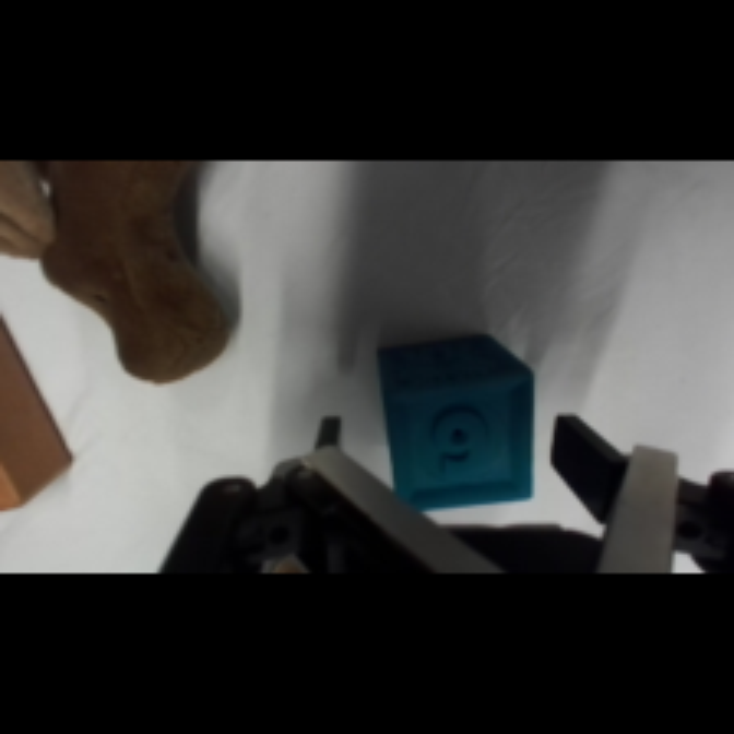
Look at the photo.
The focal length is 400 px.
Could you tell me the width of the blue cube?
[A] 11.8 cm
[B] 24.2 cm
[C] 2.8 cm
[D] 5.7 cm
[D] 5.7 cm
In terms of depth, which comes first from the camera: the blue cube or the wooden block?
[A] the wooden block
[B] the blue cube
[B] the blue cube
